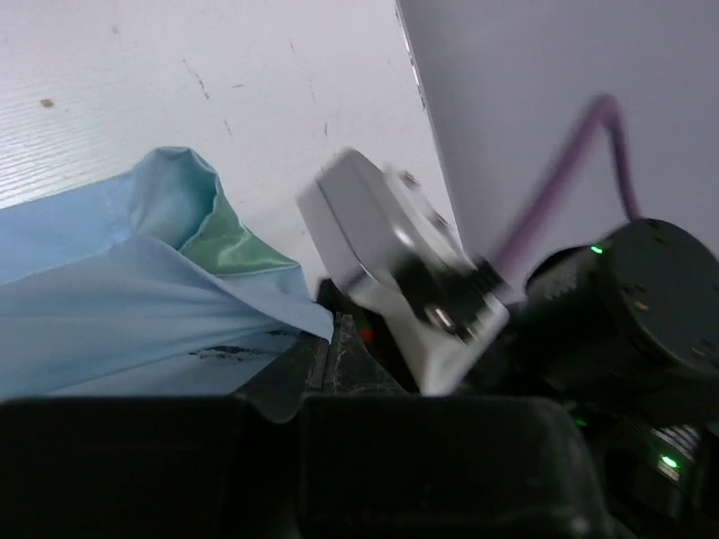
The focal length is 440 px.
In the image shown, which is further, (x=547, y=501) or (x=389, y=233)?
(x=389, y=233)

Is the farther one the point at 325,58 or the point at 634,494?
the point at 325,58

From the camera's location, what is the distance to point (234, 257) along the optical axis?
13.09 inches

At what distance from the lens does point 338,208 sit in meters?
0.122

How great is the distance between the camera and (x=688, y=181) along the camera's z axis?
0.448 m

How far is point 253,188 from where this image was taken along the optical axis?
381mm

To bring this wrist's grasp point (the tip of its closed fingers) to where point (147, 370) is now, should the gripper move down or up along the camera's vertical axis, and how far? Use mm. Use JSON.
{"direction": "down", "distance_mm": 36}

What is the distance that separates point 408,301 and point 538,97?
493mm

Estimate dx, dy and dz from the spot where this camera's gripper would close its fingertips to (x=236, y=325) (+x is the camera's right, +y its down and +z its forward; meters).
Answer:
(-0.059, 0.012, 0.097)

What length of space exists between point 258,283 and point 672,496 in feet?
0.883

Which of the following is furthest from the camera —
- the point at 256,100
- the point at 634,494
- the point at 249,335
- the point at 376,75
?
the point at 376,75

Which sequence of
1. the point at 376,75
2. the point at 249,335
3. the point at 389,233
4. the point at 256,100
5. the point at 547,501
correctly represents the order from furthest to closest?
the point at 376,75 > the point at 256,100 > the point at 249,335 > the point at 389,233 > the point at 547,501

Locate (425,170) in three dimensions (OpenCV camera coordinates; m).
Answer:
(0.091, -0.127, 0.542)

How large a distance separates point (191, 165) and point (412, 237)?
0.891ft

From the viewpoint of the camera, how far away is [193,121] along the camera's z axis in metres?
0.345

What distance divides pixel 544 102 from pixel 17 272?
526 mm

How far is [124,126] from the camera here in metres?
0.311

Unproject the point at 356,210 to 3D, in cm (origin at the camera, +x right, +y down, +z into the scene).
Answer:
(0.2, -1.7, 11.8)

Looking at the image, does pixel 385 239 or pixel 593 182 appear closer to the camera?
pixel 385 239

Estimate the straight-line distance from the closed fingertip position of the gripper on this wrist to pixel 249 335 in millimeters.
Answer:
110

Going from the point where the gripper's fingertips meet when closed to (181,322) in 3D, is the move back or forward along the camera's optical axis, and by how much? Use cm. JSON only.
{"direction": "forward", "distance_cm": 9.8}

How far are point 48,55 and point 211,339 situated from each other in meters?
0.215

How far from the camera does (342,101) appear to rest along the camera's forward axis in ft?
1.475

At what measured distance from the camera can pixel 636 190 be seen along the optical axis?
48.2 centimetres

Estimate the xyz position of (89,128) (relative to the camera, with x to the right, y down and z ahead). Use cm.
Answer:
(-17.8, -9.9, 29.7)

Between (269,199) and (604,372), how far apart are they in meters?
0.304

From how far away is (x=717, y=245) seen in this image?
17.93 inches
